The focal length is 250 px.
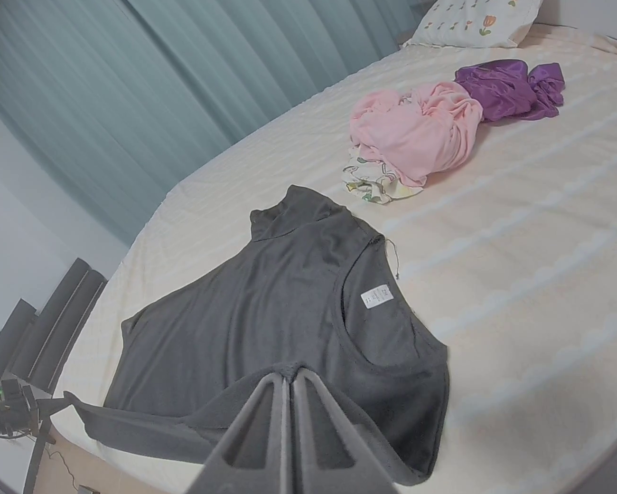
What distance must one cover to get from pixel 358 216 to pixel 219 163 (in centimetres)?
102.7

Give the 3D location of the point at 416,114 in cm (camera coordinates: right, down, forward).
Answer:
(16.5, -19.6, 32.8)

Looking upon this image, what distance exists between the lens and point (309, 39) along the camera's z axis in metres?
1.186

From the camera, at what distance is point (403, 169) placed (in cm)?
33.9

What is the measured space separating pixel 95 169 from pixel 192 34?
1.423m

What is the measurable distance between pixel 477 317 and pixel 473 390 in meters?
0.067

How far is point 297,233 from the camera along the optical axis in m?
0.400

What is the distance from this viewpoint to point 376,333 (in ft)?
0.802

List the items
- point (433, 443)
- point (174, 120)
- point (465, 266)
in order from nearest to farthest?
point (433, 443)
point (465, 266)
point (174, 120)

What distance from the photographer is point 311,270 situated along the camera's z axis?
1.137 feet

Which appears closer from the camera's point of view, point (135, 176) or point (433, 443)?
point (433, 443)

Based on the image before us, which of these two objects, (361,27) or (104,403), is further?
(361,27)

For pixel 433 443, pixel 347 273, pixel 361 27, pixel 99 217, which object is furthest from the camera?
pixel 99 217

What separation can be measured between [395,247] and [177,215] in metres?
0.925

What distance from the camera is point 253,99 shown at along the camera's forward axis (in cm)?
141.8

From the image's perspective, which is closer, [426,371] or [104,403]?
[426,371]

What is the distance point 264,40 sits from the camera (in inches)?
46.08

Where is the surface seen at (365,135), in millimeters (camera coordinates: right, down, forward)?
(101, -190, 401)

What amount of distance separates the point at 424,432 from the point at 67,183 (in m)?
2.921

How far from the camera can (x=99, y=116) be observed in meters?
1.334

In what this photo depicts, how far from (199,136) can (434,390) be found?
6.131ft

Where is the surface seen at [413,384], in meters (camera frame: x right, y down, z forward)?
(0.094, 0.119, 0.192)

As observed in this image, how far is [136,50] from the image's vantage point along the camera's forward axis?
108.5 cm
